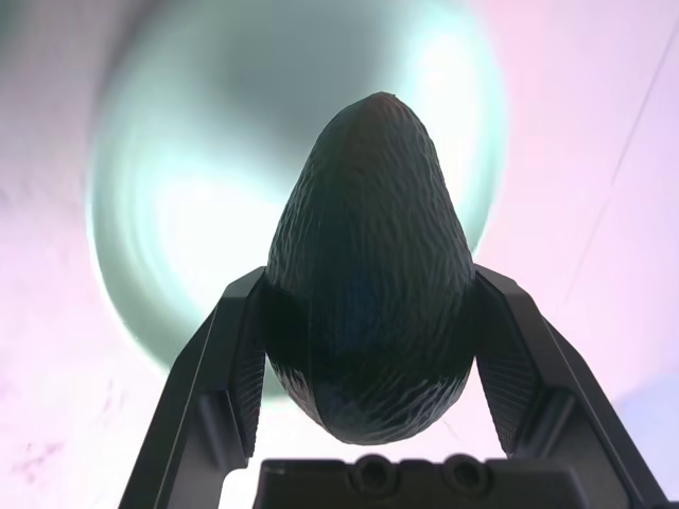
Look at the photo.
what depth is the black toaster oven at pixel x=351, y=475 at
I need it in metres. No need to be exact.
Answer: Not in frame.
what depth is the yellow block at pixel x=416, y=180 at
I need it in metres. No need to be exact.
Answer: Not visible.
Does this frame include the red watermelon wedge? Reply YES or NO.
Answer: NO.
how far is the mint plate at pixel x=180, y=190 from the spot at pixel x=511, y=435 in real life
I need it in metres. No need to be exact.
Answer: Approx. 0.14 metres.
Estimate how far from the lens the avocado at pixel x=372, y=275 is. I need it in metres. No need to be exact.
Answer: Approx. 0.09 metres.
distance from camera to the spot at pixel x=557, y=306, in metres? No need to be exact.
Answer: Approx. 0.33 metres.
